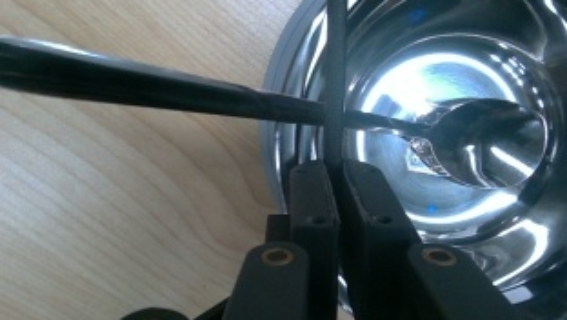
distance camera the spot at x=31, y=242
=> About 172 millimeters.
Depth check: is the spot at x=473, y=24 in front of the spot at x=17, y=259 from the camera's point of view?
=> yes
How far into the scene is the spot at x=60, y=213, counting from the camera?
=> Roughly 171 millimeters from the viewpoint.
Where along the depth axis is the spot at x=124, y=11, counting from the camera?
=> Close to 161 millimeters.
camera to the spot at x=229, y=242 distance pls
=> The spot at x=229, y=242 sits about 172 millimeters away.
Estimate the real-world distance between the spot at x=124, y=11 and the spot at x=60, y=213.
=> That's roughly 89 millimeters.
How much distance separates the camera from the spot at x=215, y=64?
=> About 164 millimeters from the camera.
